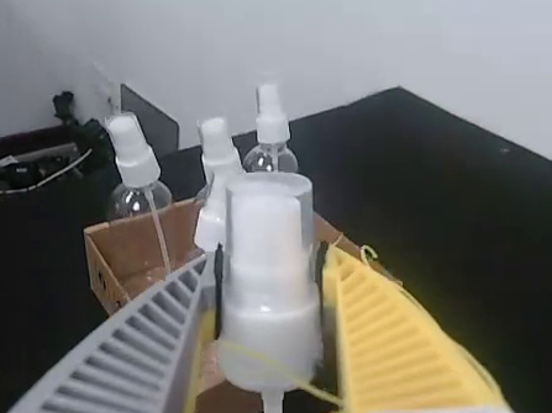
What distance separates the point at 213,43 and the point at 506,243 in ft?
2.56

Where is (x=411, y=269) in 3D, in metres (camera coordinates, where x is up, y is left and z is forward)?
(-0.054, -0.116, 0.482)

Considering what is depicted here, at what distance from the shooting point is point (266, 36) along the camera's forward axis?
98.2cm

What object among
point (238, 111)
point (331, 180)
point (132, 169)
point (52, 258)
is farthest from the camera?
point (238, 111)

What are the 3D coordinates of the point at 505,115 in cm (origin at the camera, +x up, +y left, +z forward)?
(11.3, -28.4, 68.3)

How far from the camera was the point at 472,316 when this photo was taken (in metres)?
0.44

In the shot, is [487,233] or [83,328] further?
[487,233]

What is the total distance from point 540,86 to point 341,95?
1.066ft

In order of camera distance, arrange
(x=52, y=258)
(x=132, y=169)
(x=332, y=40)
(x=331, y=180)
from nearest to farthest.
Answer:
(x=132, y=169), (x=52, y=258), (x=331, y=180), (x=332, y=40)

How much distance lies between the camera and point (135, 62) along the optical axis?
1.41 meters

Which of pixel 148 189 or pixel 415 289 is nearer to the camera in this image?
pixel 148 189

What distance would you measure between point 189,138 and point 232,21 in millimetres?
359

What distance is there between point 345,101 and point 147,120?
0.73 meters

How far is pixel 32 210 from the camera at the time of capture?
0.50 metres

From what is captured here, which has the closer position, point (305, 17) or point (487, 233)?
point (487, 233)

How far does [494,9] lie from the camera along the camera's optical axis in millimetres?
645

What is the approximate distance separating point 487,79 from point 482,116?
0.05m

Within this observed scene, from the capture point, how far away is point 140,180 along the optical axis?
349 mm

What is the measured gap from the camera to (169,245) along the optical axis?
418 mm

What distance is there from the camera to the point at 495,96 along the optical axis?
0.68m

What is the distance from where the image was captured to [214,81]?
1168 millimetres

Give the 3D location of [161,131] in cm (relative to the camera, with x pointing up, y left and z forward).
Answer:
(19.2, 29.2, 142.3)

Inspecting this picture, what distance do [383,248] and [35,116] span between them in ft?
5.33
